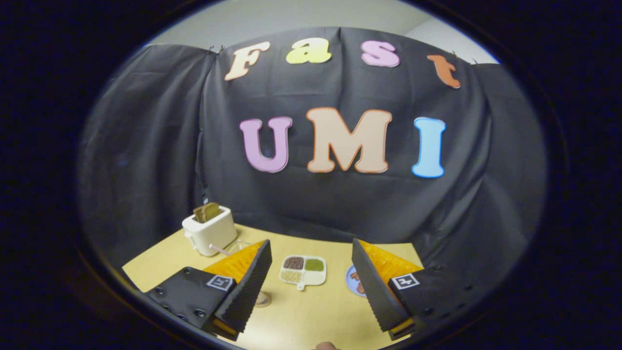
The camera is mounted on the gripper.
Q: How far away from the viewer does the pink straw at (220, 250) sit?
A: About 38.3 cm
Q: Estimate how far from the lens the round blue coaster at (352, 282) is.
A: About 37.8 cm
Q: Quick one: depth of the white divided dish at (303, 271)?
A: About 43.2 cm
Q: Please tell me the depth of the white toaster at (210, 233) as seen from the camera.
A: About 47.4 cm
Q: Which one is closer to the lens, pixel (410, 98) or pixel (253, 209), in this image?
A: Pixel (410, 98)
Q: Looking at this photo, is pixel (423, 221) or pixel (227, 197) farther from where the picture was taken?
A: Pixel (227, 197)
